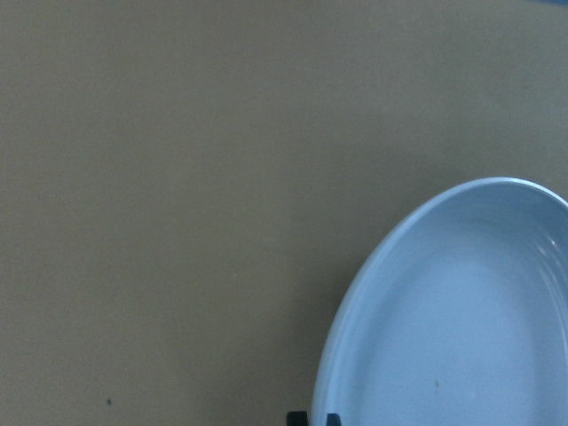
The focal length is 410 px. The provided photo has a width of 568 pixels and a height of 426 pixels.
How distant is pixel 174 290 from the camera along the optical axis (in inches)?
7.43

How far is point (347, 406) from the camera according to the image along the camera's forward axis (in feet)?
0.577

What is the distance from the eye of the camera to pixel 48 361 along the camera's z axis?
0.576 ft

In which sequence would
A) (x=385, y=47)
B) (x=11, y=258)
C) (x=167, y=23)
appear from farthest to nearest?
(x=385, y=47), (x=167, y=23), (x=11, y=258)

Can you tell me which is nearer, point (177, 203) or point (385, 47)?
point (177, 203)

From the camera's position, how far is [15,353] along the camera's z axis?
6.81 inches

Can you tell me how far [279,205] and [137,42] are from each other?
0.331 feet

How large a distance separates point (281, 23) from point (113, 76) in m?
0.086

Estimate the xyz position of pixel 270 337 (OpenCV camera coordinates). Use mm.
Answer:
(-7, 58, 197)

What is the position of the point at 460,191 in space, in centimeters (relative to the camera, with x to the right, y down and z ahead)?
(8.2, -1.1, 19.3)

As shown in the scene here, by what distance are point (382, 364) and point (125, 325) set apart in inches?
4.59

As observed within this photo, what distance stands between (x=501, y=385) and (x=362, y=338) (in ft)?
0.295

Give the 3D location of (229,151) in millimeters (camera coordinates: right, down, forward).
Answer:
(-26, -31, 198)

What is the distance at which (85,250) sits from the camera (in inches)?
7.15

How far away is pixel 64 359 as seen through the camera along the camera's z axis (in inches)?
6.96

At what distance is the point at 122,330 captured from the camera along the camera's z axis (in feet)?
0.600

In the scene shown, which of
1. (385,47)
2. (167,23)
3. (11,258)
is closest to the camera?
(11,258)

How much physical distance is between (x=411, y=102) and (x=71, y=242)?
0.181m

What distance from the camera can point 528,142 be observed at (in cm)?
23.6

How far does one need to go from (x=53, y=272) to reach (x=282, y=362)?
110 mm

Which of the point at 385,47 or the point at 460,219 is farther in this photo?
the point at 385,47

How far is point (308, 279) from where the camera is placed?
0.202 m

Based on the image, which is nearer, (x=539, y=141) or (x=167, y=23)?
(x=167, y=23)
